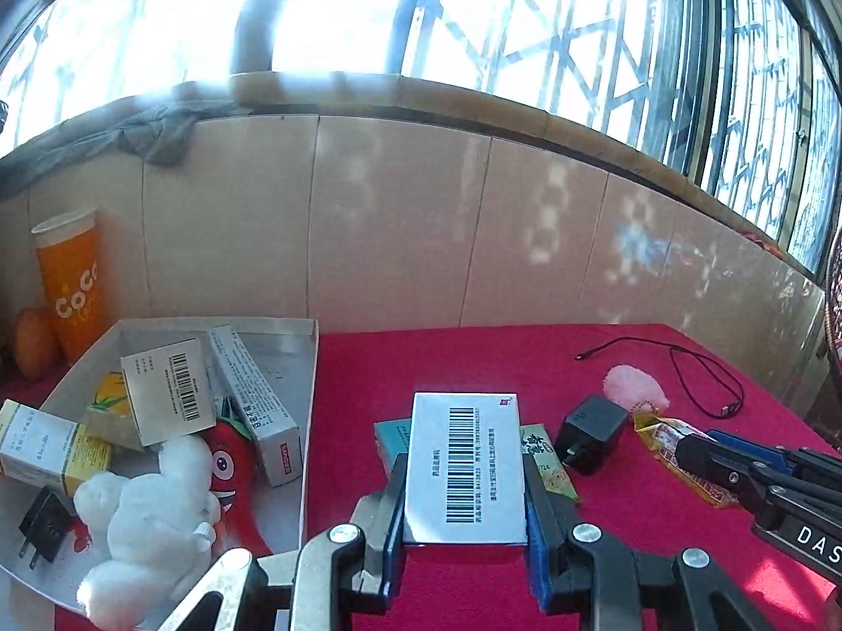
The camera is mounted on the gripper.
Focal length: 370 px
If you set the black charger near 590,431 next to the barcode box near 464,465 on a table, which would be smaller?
barcode box

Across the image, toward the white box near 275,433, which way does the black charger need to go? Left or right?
left

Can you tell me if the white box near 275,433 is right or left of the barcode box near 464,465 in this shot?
left

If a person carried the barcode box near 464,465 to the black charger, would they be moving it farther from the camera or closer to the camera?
farther

